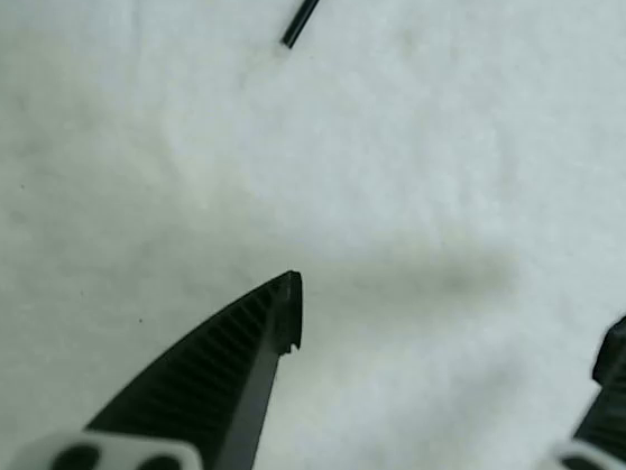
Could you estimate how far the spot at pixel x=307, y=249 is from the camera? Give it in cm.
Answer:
14.2 centimetres
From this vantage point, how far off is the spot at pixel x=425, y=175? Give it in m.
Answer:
0.140 metres
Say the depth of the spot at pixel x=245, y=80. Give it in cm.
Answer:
14.0 centimetres
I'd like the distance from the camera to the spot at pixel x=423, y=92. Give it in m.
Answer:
0.139 metres
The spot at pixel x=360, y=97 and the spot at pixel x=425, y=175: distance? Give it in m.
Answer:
0.028 metres
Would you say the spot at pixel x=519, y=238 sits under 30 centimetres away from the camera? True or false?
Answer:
true
